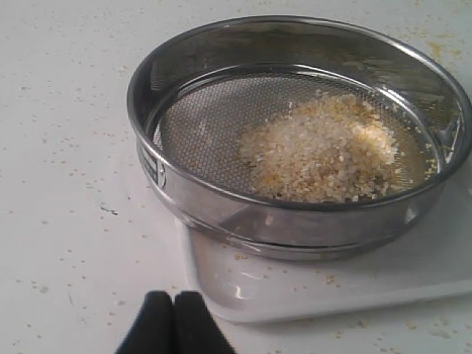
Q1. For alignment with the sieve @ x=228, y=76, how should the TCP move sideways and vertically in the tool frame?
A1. right 1.9 in; up 0.8 in

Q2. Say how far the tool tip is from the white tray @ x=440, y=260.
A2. around 8.8 in

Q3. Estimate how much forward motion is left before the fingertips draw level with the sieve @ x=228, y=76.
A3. around 12.0 in

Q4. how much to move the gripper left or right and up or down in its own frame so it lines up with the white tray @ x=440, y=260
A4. right 6.0 in; down 2.4 in

